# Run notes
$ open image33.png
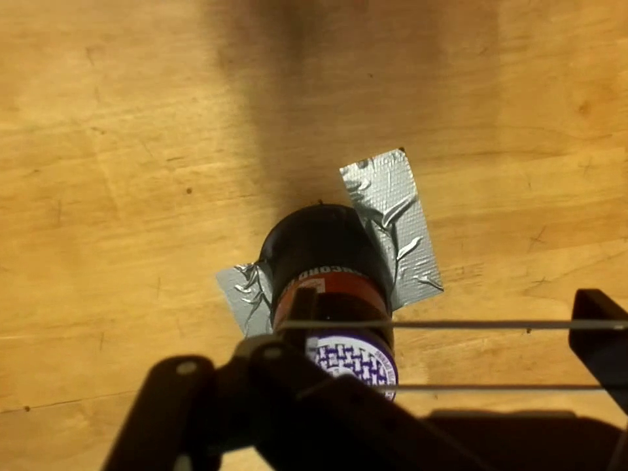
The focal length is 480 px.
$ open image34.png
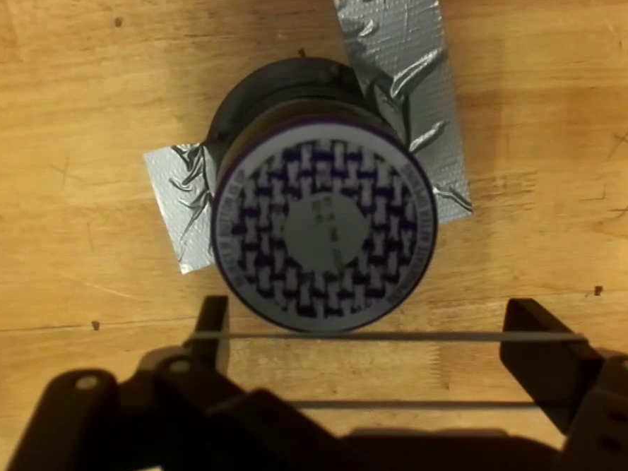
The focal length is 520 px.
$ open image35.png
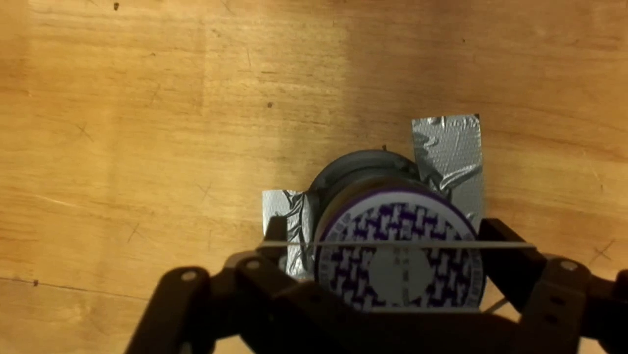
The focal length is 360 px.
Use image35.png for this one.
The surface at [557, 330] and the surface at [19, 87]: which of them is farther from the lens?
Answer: I think the surface at [19, 87].
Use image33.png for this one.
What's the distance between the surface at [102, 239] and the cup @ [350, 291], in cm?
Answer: My estimate is 19.9 centimeters.
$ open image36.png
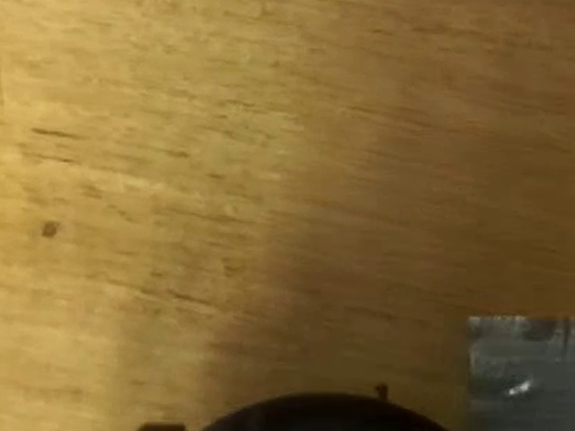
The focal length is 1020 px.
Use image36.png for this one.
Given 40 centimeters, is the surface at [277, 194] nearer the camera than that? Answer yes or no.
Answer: Yes
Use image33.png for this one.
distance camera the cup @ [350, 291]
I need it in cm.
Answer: I'd estimate 27.2 centimeters.
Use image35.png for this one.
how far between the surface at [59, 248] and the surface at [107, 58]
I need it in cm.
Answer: Looks like 15.9 centimeters.
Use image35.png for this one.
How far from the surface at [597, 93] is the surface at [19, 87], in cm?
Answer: Looks like 44.3 centimeters.
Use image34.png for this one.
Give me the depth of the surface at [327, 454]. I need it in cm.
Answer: 8.1 centimeters, roughly.
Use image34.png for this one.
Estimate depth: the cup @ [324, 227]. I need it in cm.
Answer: Estimated at 14.8 centimeters.
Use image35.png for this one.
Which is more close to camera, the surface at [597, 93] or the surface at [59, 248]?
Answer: I'd say the surface at [597, 93].
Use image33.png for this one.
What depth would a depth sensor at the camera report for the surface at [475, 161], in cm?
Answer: Approximately 34.2 centimeters.
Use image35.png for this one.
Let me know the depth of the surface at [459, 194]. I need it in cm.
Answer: The surface at [459, 194] sits about 26.7 centimeters away.
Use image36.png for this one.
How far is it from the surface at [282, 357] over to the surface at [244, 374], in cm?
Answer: It's about 1.0 centimeters.
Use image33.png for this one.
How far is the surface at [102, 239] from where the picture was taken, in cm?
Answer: Estimated at 36.5 centimeters.
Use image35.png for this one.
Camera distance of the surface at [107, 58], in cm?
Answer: I'd say 28.5 centimeters.
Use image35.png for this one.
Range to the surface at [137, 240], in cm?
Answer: Around 29.0 centimeters.
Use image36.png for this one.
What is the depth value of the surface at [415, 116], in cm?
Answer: Close to 25.9 centimeters.
